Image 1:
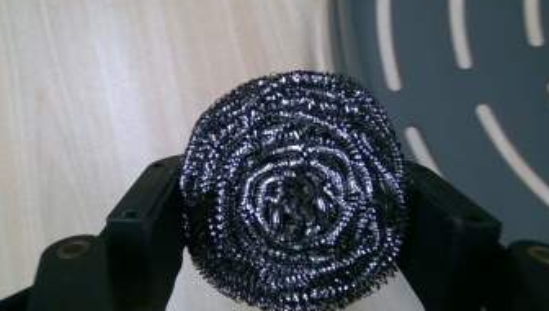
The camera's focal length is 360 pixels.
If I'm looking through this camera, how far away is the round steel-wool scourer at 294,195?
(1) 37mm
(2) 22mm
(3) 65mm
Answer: 3
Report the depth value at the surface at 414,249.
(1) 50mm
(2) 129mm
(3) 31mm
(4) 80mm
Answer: 4
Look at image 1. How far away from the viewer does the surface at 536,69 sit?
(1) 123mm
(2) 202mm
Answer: 2
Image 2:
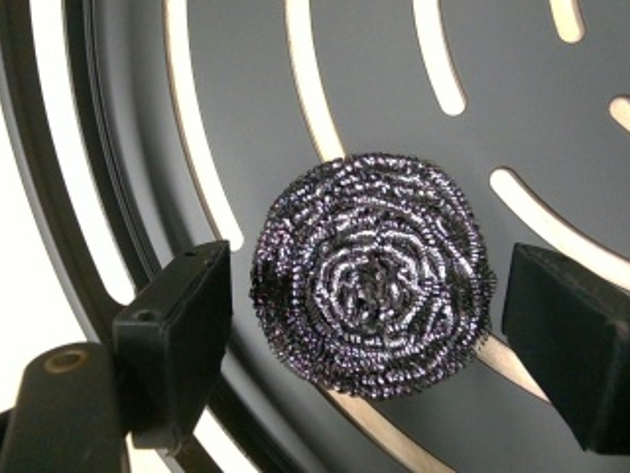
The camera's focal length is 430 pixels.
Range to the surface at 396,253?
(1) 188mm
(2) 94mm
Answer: 2
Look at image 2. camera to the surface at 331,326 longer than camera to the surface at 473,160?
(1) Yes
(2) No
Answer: 2
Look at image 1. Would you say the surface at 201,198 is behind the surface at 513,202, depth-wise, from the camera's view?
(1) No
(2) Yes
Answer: 1
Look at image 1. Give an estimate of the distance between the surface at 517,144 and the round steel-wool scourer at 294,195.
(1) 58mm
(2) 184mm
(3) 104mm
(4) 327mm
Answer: 2
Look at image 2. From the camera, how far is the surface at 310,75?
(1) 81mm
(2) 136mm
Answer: 2
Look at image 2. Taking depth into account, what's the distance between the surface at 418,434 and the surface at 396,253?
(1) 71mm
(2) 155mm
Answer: 1
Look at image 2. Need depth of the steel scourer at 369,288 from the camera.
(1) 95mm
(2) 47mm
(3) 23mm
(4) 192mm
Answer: 1
